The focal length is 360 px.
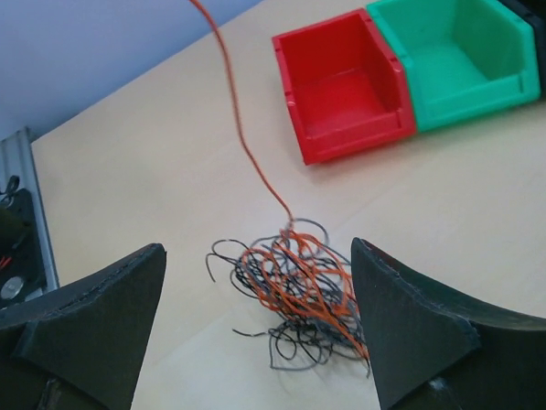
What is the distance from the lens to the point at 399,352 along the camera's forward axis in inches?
3.75

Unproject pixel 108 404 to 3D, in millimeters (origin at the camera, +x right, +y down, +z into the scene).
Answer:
(-44, 53, 96)

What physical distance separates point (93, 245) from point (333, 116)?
1.104 feet

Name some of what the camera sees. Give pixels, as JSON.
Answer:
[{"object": "cables", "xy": [300, 286]}]

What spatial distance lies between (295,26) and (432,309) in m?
0.626

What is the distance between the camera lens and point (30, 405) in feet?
0.223

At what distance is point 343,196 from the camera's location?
0.382m

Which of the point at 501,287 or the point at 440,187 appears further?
the point at 440,187

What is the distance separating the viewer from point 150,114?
0.574m

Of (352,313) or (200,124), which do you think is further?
(200,124)

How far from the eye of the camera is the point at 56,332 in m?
0.073

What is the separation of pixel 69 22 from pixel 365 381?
0.688 meters

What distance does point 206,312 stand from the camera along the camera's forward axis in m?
0.347

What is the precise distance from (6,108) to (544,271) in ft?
2.628

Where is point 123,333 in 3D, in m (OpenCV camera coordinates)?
(-0.044, 0.038, 0.105)

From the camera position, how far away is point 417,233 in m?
0.335

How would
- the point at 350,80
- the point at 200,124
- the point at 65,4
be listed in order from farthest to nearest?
the point at 65,4 → the point at 200,124 → the point at 350,80

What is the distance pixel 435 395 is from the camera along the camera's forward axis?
0.245 ft
